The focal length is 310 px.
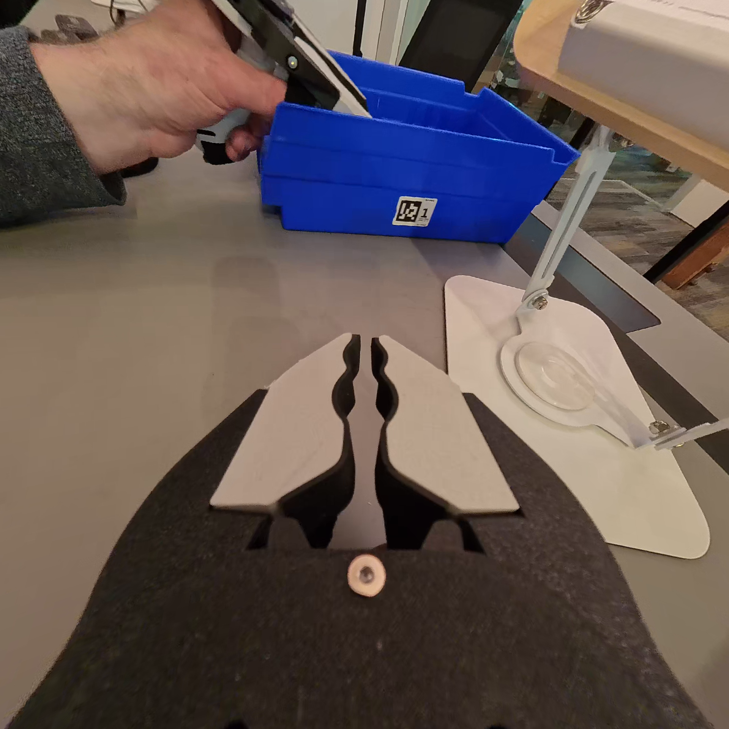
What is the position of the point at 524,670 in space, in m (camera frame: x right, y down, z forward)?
(0.021, 0.040, 0.040)

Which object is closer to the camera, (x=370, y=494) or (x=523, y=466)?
(x=523, y=466)

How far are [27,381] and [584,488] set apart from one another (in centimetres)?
32.9

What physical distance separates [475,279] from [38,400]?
13.31 inches

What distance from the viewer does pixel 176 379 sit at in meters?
0.185

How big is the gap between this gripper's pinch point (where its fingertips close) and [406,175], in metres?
0.213

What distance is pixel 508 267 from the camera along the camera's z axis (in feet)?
1.125

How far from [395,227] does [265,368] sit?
0.213 metres

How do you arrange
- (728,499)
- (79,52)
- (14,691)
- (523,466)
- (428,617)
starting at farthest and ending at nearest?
(728,499)
(79,52)
(14,691)
(523,466)
(428,617)

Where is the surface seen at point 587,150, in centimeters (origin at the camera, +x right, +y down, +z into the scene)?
(12.2, -11.7, 16.7)

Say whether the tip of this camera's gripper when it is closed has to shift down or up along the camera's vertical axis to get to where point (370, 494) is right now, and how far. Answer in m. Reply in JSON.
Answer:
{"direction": "down", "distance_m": 0.082}

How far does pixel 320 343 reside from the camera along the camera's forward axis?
0.225 meters

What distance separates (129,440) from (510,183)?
374 millimetres

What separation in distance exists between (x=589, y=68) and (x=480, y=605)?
21.7 centimetres

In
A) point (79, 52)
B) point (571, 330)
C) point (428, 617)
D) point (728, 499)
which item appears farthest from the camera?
point (571, 330)

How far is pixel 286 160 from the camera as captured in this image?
244 millimetres

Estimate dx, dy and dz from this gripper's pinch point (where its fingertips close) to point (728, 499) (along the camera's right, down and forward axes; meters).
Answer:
(0.251, 0.104, 0.069)

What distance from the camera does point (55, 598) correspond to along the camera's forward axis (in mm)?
120

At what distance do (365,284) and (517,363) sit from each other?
5.62 inches

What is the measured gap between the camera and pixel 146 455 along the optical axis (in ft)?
0.516

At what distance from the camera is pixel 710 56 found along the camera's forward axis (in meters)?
0.102

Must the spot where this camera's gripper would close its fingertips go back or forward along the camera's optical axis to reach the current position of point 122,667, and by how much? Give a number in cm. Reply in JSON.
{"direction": "back", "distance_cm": 10.3}

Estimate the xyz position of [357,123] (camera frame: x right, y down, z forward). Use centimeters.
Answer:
(-0.5, -18.1, 22.9)

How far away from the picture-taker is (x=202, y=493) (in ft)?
0.212

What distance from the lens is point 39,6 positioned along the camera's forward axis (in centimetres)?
73.3

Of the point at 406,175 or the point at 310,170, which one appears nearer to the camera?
the point at 310,170

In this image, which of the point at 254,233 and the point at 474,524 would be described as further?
the point at 254,233
